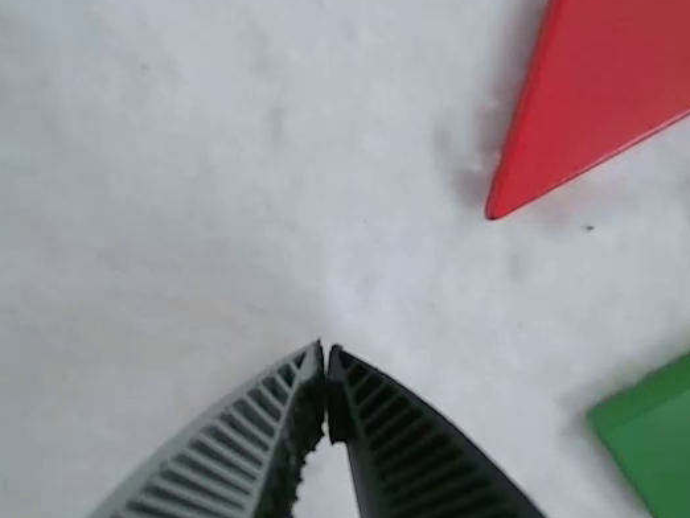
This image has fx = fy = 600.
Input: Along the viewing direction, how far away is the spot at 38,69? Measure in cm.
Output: 12.4 centimetres
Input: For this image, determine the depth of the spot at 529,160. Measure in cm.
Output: 11.0 centimetres
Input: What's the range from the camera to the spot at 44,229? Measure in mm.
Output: 132 millimetres
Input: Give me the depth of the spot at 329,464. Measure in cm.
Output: 13.9 centimetres
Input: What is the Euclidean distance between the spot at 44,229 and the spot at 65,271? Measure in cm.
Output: 1.0 centimetres
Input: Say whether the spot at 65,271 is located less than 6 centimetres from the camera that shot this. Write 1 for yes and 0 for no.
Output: 0
